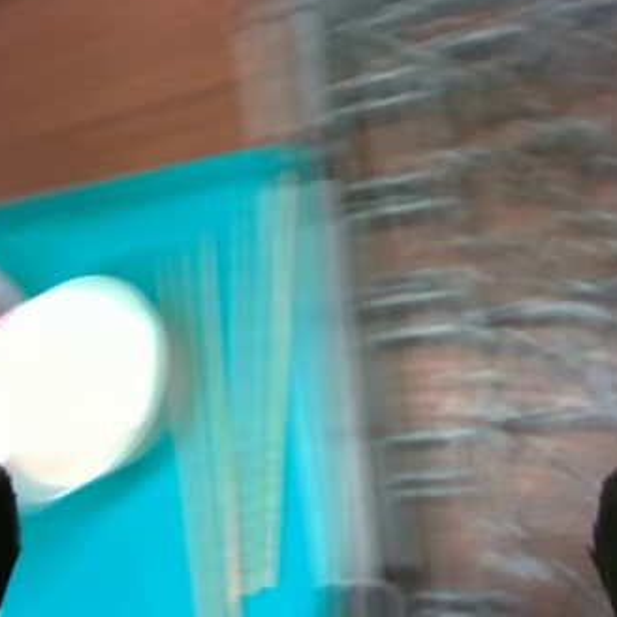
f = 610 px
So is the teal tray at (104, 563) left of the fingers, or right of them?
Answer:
Left.
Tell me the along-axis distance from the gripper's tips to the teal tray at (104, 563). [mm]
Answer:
185 mm.
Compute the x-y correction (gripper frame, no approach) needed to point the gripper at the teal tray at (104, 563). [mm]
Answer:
Left: 120 mm / down: 234 mm.
